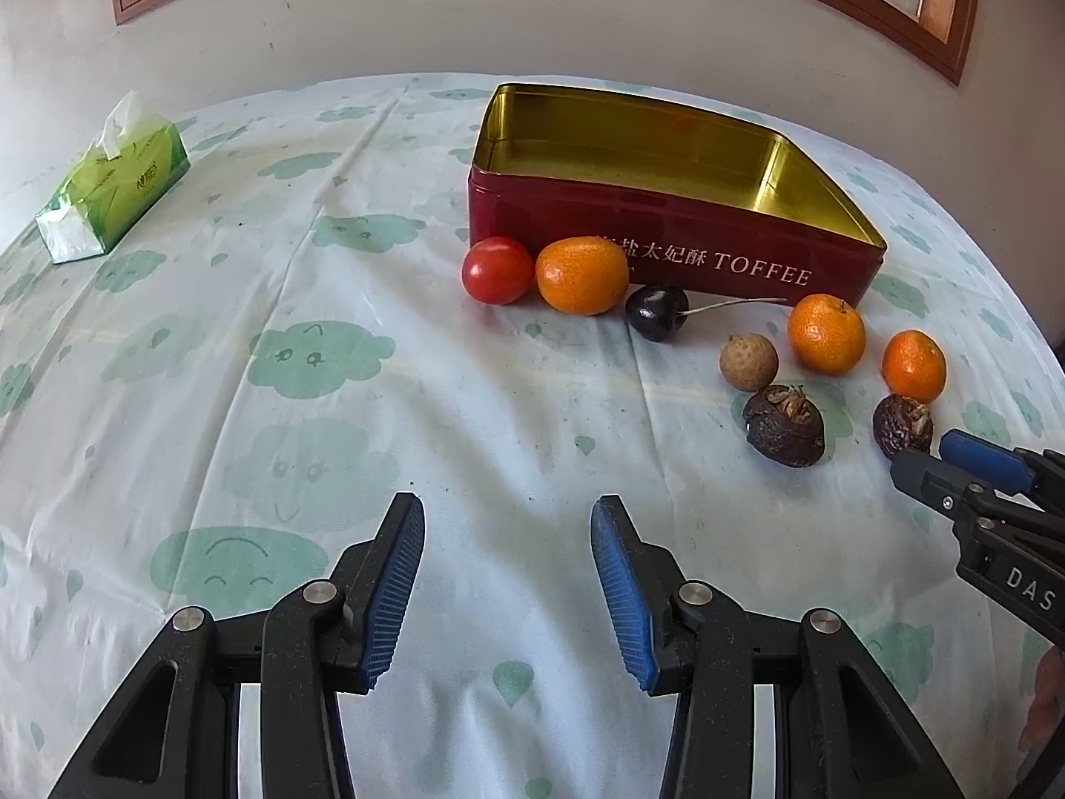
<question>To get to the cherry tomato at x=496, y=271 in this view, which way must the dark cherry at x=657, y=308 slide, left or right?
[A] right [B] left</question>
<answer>[B]</answer>
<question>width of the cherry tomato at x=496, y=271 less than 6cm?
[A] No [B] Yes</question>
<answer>[B]</answer>
